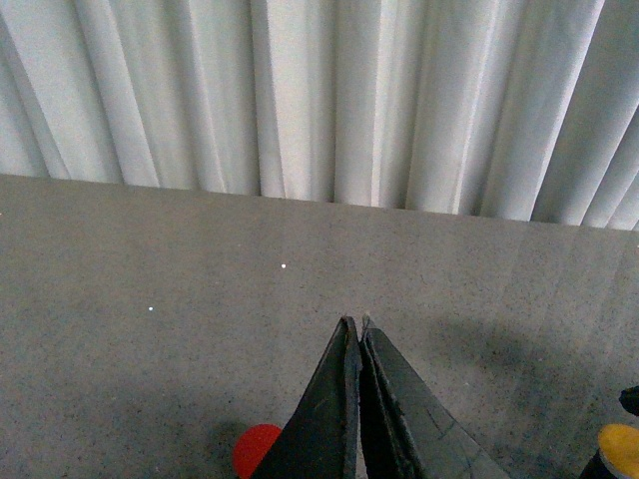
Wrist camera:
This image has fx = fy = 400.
**Question:** i need the depth for the spot at column 212, row 112
**Answer:** Roughly 26.1 inches from the viewpoint.

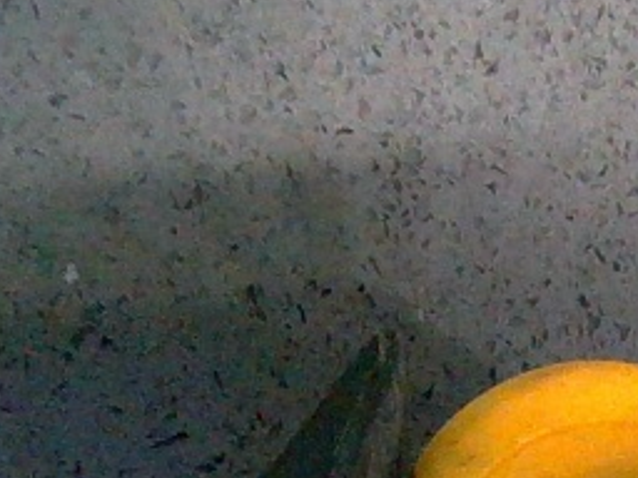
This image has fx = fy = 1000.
**Question:** i need the depth for the spot at column 340, row 449
**Answer:** Roughly 3.2 inches from the viewpoint.

